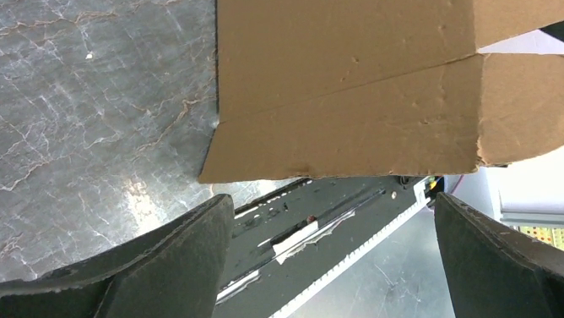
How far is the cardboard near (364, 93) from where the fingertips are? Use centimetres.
Something like 8.8 cm.

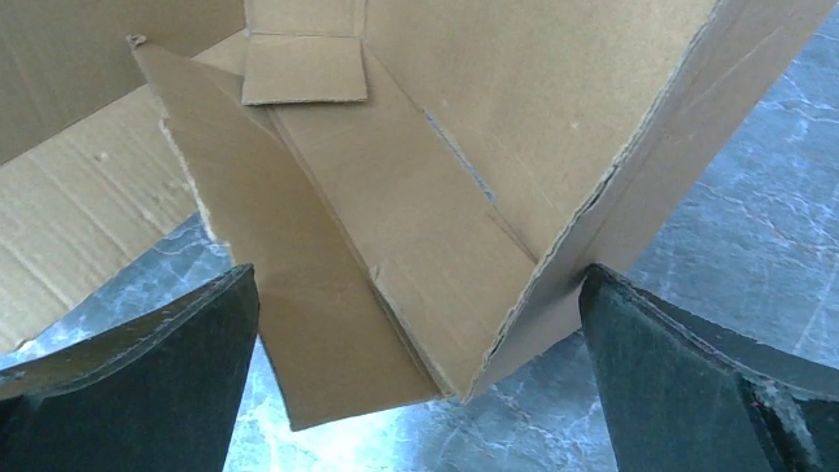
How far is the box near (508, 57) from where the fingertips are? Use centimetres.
Something like 7.6 cm.

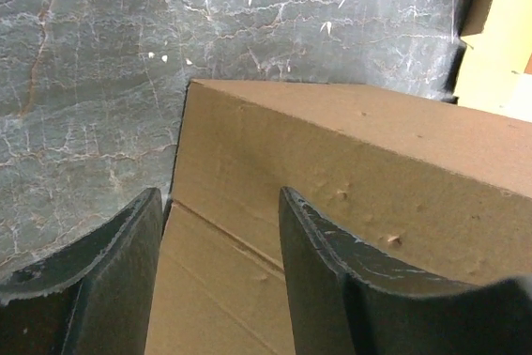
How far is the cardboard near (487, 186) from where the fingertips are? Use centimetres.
Something like 8.5 cm.

